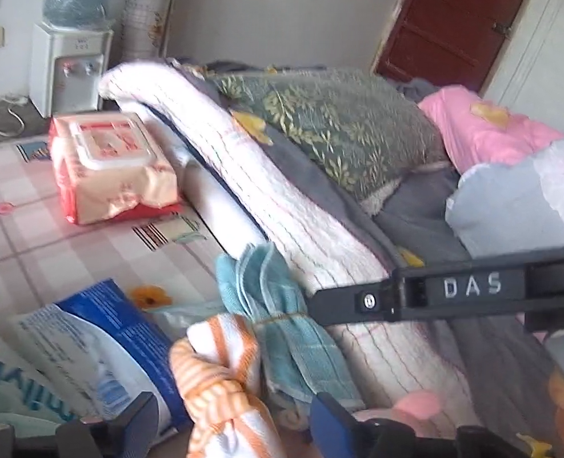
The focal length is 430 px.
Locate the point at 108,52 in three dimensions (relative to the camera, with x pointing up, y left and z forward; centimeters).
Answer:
(74.6, 67.0, 153.7)

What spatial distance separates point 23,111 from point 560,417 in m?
1.894

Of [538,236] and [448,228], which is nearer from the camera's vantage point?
[538,236]

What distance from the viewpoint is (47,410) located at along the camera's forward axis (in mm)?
190

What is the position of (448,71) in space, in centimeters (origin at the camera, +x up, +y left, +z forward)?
(107.0, -110.1, 254.8)

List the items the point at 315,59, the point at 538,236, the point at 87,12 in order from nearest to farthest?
the point at 538,236 < the point at 87,12 < the point at 315,59

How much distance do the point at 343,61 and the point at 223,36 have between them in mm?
977

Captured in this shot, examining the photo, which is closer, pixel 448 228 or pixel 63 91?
pixel 448 228

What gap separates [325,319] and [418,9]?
299.2 cm

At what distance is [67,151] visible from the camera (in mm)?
402

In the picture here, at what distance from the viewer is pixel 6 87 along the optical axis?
151.7 centimetres

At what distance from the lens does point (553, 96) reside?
81.98 inches

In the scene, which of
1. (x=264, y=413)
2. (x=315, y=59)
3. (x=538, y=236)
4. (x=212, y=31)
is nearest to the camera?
(x=264, y=413)

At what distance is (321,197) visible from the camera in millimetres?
431

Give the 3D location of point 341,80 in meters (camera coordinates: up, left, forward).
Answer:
(0.275, -0.112, 0.752)

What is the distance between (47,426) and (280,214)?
282 millimetres

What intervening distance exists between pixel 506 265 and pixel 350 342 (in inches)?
8.84

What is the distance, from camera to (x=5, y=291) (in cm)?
30.6

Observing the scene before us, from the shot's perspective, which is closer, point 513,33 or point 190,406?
point 190,406

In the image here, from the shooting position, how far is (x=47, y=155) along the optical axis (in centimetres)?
47.9

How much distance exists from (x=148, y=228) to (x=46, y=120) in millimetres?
1398

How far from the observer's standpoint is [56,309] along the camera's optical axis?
266mm

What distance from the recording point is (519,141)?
620 millimetres
